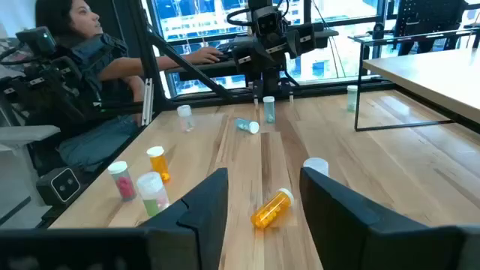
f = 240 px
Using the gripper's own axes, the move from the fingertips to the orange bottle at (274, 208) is three centimetres to the right, fifteen centimetres down and seventeen centimetres forward.
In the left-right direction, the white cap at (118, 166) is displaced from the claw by twenty centimetres to the left.
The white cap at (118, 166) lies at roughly thirty-seven centimetres from the camera.
